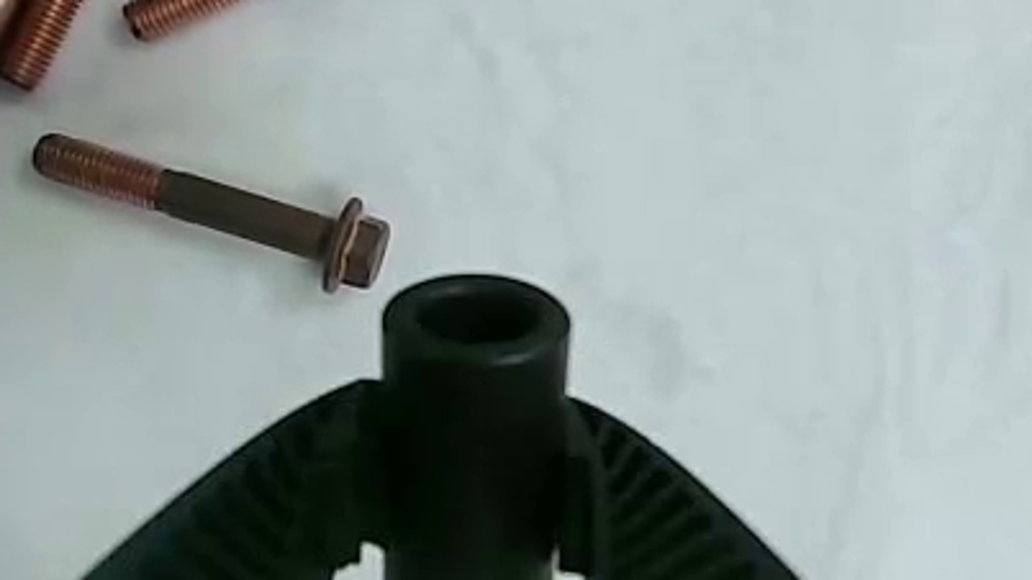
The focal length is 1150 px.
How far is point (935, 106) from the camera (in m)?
0.26
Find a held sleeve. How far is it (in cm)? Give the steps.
Pixel: (476, 378)
Edges: (376, 467), (584, 461)
Apparent size = √((584 − 376)² + (467 − 461)²) = 208 px
Actual size ≈ 2.4 cm
Distance from the camera = focal length × actual size / apparent size = 1150 × 2.4 / 208 = 13.3 cm
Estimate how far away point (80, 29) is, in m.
0.25
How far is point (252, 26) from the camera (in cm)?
25.1
